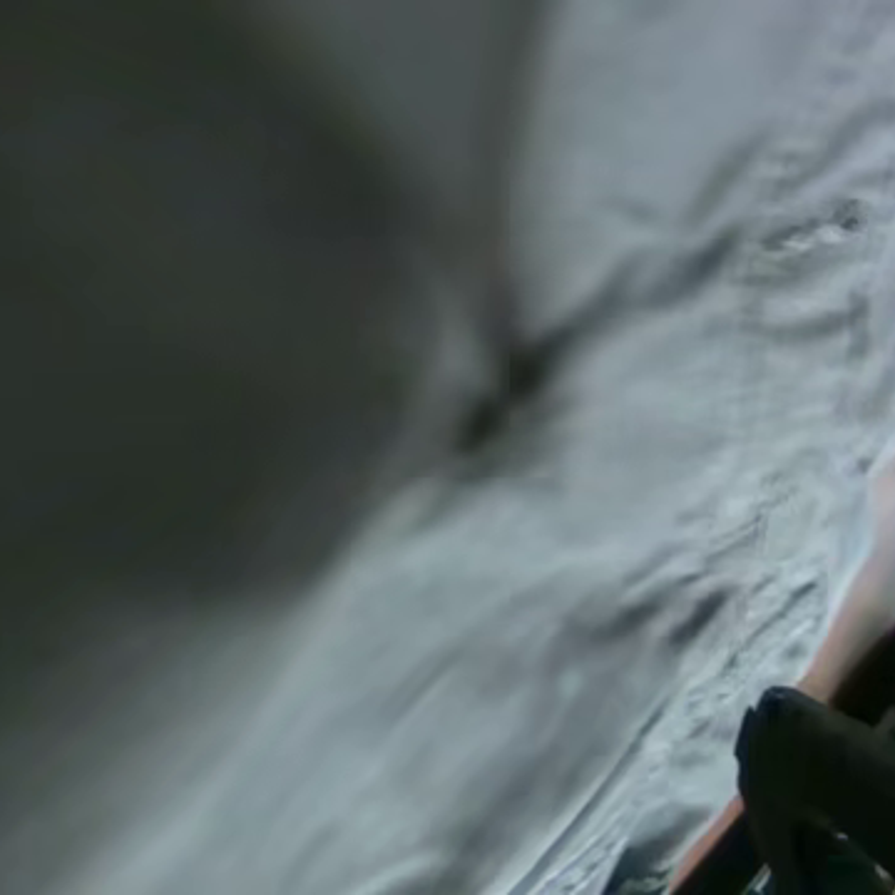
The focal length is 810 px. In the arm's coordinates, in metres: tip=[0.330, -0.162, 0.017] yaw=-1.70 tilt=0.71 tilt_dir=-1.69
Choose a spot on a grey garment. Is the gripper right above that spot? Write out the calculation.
Grey garment: at (254, 394)
Going straight down, the gripper lands at: (243, 640)
Offset right in the image ≈ 0.003 m
Offset up in the image ≈ 0.036 m
Image right, in the arm's axes = (cos(yaw), sin(yaw)) = (cos(-1.70), sin(-1.70)) = (-0.129, -0.992)
Image up, in the arm's axes = (-sin(yaw), cos(yaw)) = (0.992, -0.129)
Move = offset right × image right + offset up × image up = 0.003 × (-0.129, -0.992) + 0.036 × (0.992, -0.129) = (0.035, -0.008) m
Target = tip + move = (0.330, -0.162) + (0.035, -0.008) = (0.365, -0.170) m
Length of the move = √(0.035² + (-0.008)²) = 0.036 m
Lined up (within 0.02 m)? 0.036 ≥ 0.02, so no
